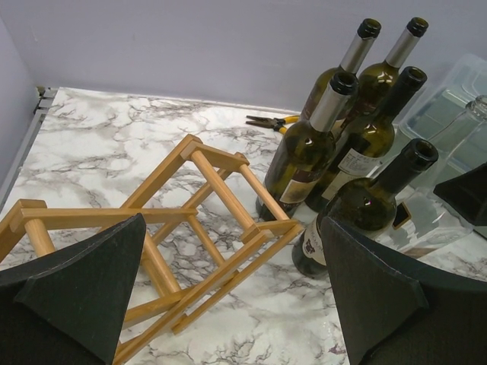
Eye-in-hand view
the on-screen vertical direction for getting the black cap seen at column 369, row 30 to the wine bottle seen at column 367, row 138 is down
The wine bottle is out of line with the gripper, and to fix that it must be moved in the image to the left.
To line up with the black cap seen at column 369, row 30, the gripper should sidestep right.
